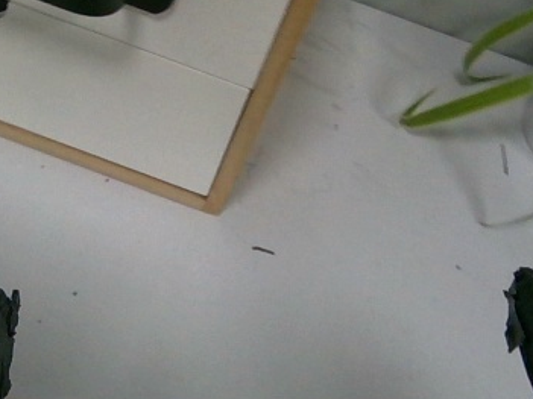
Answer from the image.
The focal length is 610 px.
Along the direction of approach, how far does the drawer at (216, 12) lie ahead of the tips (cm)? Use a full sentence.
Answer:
For the fingertips to be even with the drawer at (216, 12), the arm must advance 22.0 cm.
